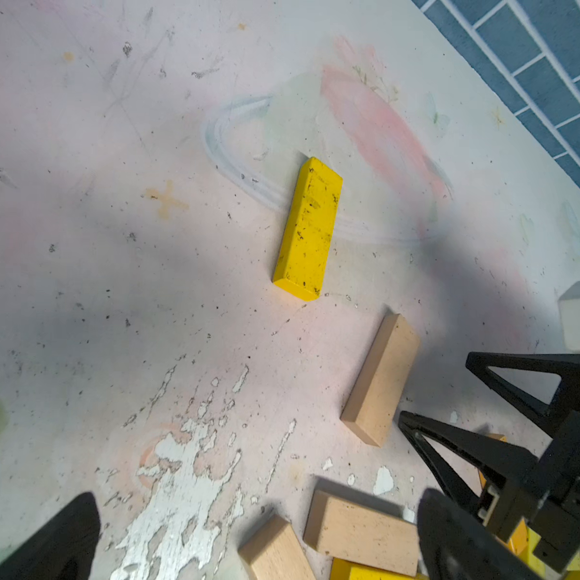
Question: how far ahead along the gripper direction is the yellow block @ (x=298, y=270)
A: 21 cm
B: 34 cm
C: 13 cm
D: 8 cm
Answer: C

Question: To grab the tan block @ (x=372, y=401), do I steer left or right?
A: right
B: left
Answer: A

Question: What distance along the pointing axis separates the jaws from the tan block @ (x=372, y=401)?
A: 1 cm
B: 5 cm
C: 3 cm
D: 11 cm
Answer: D

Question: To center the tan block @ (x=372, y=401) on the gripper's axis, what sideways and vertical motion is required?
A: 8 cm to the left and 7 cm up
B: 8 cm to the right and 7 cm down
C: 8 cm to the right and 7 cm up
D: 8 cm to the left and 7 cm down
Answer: B

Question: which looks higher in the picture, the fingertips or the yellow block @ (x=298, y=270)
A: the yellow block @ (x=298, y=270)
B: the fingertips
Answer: A

